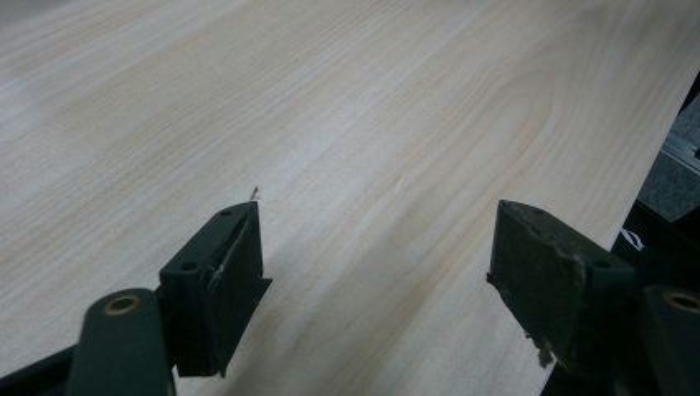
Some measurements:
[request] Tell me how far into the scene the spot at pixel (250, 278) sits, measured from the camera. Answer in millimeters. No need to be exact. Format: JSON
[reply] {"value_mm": 86}
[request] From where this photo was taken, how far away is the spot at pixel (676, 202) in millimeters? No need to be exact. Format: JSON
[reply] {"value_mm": 856}
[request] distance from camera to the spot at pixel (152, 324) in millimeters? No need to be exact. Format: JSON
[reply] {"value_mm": 56}
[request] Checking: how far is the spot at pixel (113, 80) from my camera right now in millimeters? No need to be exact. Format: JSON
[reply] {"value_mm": 138}
